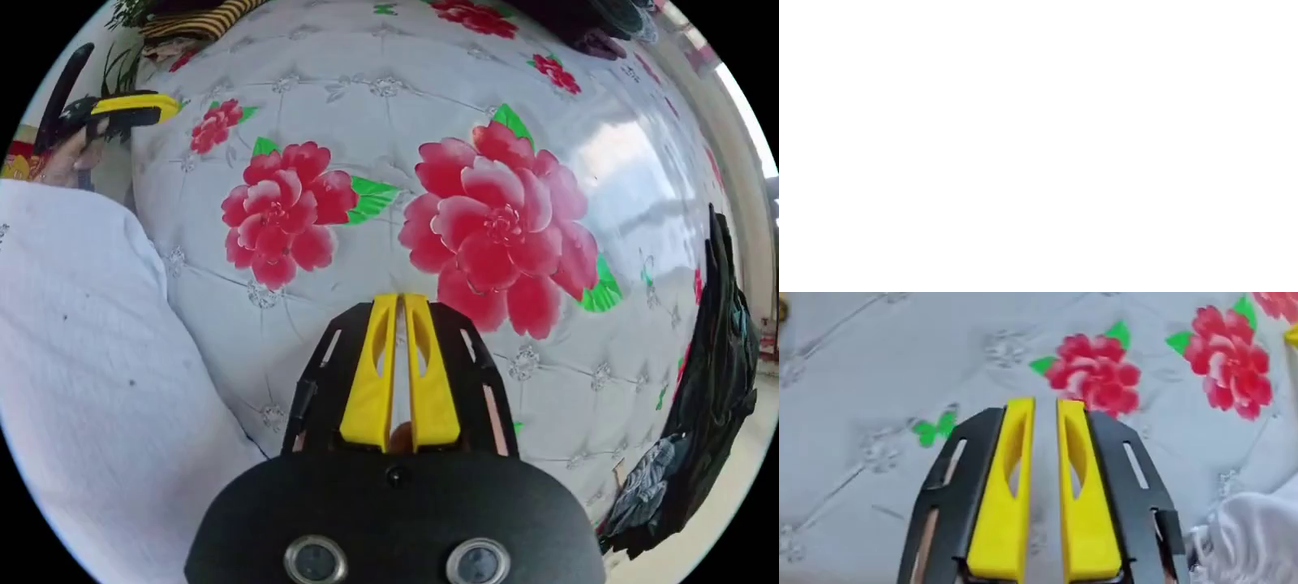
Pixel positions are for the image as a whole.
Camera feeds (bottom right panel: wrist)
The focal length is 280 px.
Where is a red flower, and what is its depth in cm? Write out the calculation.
Pixel: (1093, 373)
Opposite edges: (1056, 355), (1137, 385)
Span in the image = sqrt((1137 - 1056)^2 + (385 - 355)^2) = 86 px
Actual span ≈ 8.8 cm
Depth = focal length * actual span / span in the image = 280 * 8.8 / 86 = 28.7 cm
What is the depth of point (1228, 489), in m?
0.269
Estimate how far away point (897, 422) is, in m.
0.228
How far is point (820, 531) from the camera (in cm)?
19.0
